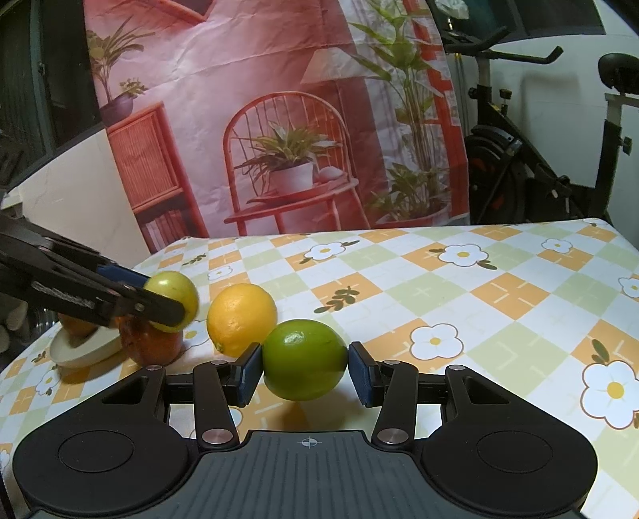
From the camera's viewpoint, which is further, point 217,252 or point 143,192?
point 143,192

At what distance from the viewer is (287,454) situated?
0.05 meters

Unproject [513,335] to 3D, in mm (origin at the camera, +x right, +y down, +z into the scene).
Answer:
(150, 41, 176)

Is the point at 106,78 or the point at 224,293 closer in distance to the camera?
the point at 224,293

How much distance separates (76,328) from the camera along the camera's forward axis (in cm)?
32.3

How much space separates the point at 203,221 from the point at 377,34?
0.92 metres

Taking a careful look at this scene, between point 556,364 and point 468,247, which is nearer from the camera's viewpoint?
point 556,364

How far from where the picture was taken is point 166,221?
869mm

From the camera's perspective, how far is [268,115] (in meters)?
0.83

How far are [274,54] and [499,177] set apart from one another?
0.96 metres

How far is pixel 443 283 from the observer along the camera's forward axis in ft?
0.85

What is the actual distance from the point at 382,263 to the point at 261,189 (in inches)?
27.27

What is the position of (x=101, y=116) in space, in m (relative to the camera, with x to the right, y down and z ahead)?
(-0.658, -0.519, 0.669)

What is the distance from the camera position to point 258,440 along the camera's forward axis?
0.06 m

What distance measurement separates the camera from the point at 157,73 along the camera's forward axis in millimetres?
672

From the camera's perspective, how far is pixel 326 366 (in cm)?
12.7

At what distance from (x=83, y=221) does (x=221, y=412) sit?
1413mm

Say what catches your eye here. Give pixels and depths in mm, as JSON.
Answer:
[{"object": "printed backdrop", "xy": [279, 119], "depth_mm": 844}, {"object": "darker green lime", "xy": [304, 359], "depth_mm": 125}, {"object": "exercise bike", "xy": [538, 159], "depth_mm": 769}, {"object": "flowered cloth", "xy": [499, 300], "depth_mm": 214}, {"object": "yellow citrus", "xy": [241, 313], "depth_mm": 216}, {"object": "red-orange fruit", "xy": [151, 345], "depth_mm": 230}]
